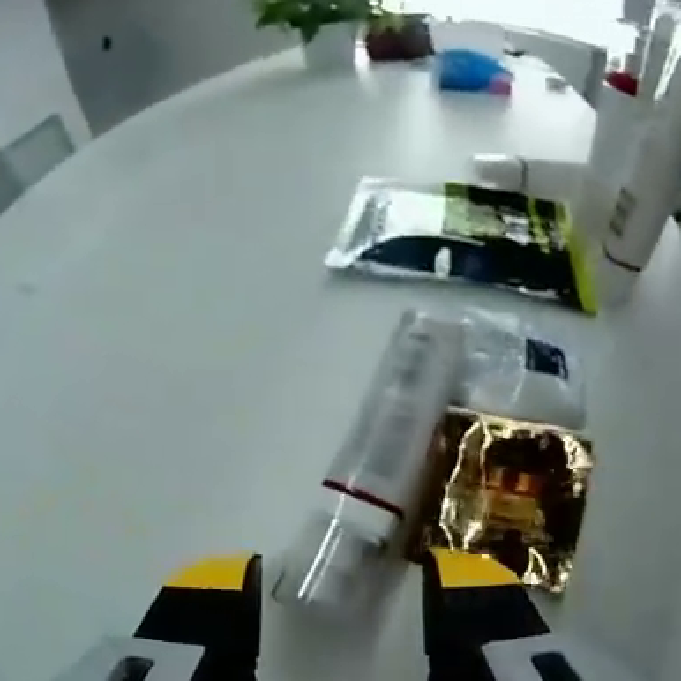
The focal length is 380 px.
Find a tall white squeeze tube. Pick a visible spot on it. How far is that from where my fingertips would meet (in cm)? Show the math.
Where the fingertips would meet: pixel (323, 541), depth ≈ 12.4 cm
Tall white squeeze tube: pixel (367, 491), depth ≈ 11.3 cm
Ahead = object depth − fingertip depth = 11.3 − 12.4 = -1.1 cm
Right of the fingertips ≈ 1.4 cm
Down from the fingertips ≈ -2.1 cm
Distance = √(ahead² + right² + down²) = √((-1.1)² + 1.4² + (-2.1)²) = 2.8 cm
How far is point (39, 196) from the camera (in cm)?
47.2
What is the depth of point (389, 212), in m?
0.231
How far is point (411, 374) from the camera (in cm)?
13.2
